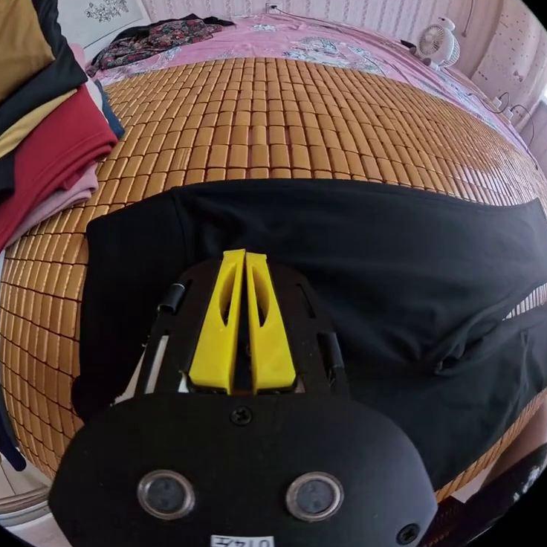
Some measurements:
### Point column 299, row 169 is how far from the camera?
Its depth is about 25.2cm.

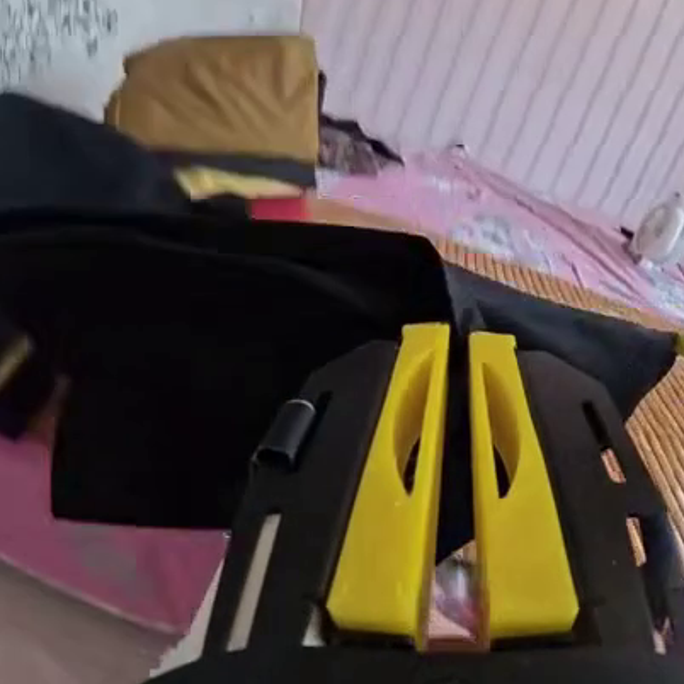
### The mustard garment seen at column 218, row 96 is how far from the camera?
Its depth is about 69.3cm.

